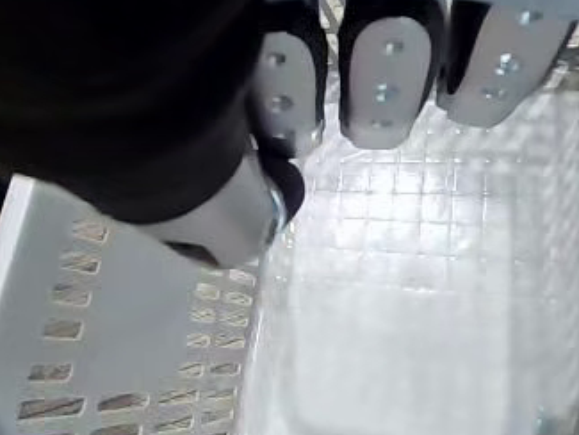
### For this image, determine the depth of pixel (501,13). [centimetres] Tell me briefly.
7.6 centimeters from the camera.

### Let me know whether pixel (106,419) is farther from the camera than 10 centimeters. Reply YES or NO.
YES.

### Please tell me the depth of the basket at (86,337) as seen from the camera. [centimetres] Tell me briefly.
I'd say 22.6 centimeters.

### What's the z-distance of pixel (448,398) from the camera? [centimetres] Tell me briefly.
Estimated at 32.9 centimeters.

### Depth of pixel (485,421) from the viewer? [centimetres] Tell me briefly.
Roughly 32.1 centimeters from the viewpoint.

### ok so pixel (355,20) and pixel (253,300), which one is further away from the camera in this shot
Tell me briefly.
Pixel (253,300), it's more distant.

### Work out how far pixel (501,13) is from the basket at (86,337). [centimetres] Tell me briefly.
Roughly 20.4 centimeters.

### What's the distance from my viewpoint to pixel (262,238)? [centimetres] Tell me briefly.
I'd estimate 11.4 centimeters.

